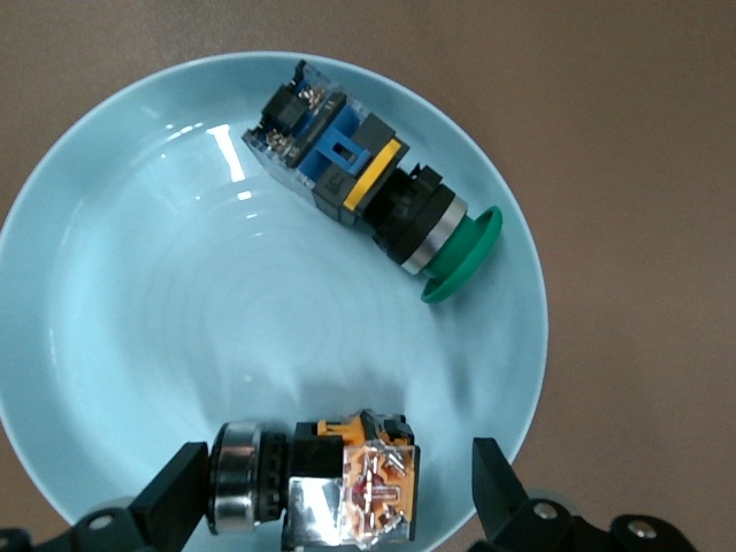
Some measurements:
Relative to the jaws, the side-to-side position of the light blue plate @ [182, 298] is 6 cm to the left.
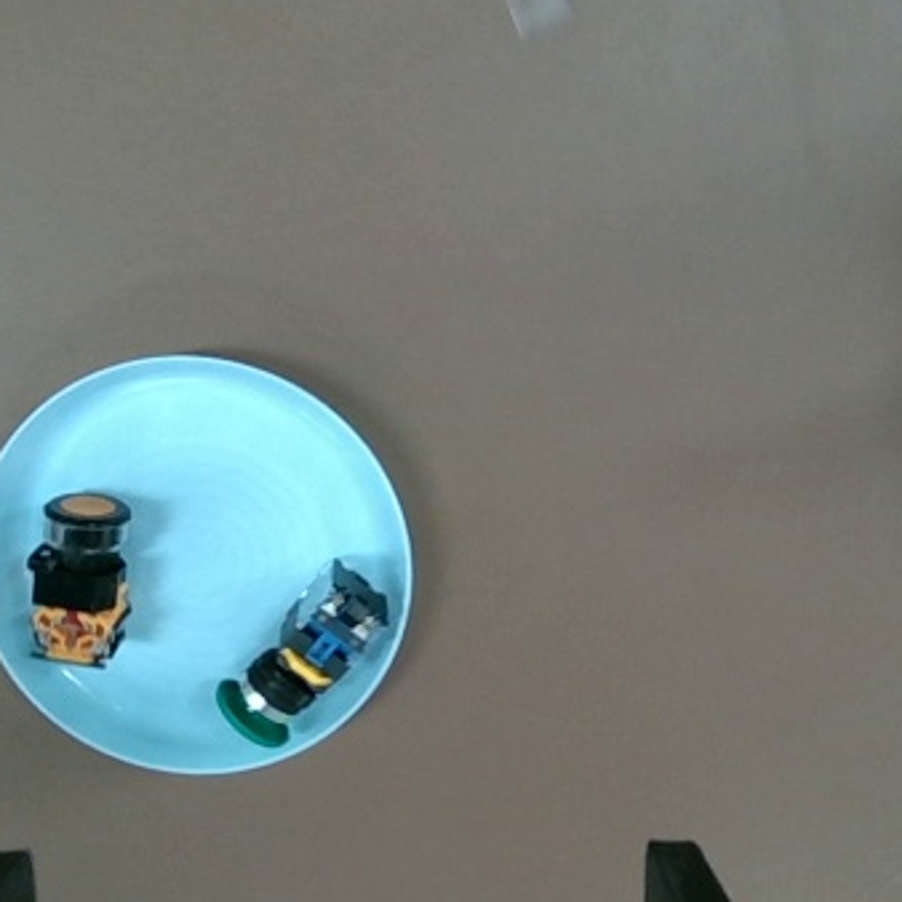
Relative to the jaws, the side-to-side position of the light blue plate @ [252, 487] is 6 cm to the left.
